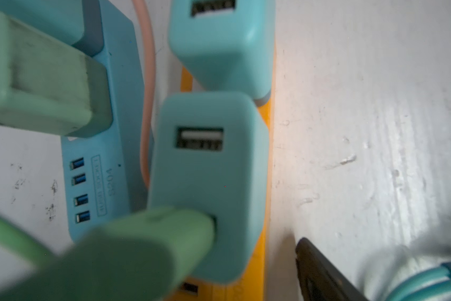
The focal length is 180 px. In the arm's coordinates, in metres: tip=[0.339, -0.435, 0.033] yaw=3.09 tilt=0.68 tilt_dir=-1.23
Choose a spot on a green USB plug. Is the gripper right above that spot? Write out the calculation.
Green USB plug: pixel (149, 237)
Going straight down, the gripper lands at: (235, 234)
Error right in the picture ~ 0.008 m, after correcting for the viewing angle (in raw pixels, the point is left of the landing spot)
Error up in the picture ~ 0.025 m
Picture right, in the arm's axes = (cos(yaw), sin(yaw)) = (cos(3.09), sin(3.09)) = (-0.999, 0.052)
Picture up, in the arm's axes = (-sin(yaw), cos(yaw)) = (-0.052, -0.999)
Move = error right * picture right + error up * picture up = 0.008 * (-0.999, 0.052) + 0.025 * (-0.052, -0.999) = (-0.009, -0.025) m
Goal = tip + move = (0.339, -0.435) + (-0.009, -0.025) = (0.330, -0.460) m
Length of the move = sqrt((-0.009)**2 + (-0.025)**2) = 0.027 m
Lined up (within 0.02 m)? 0.027 >= 0.02, so no
